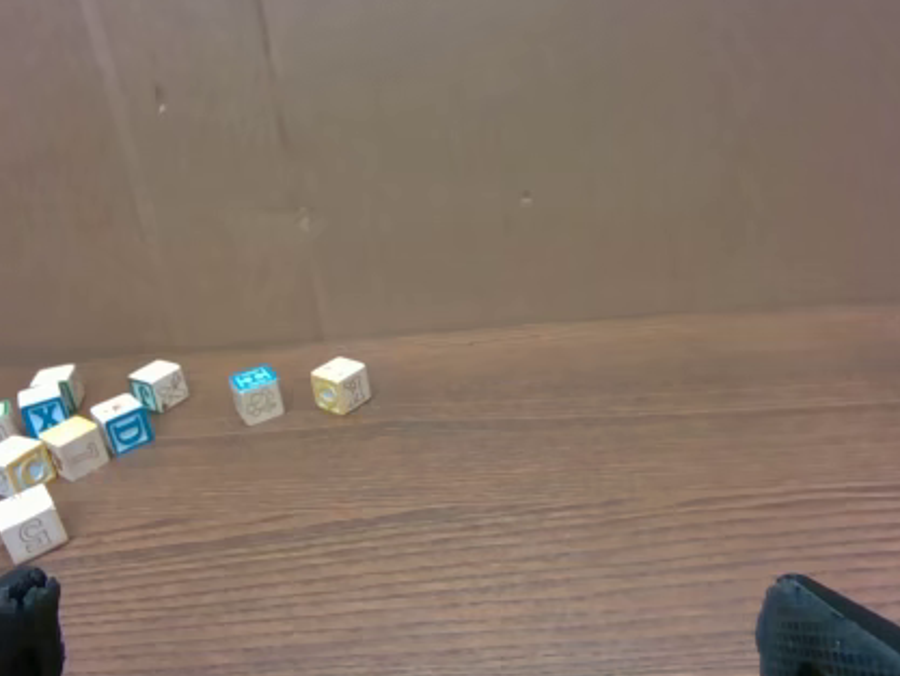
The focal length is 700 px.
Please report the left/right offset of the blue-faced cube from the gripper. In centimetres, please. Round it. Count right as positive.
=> -13
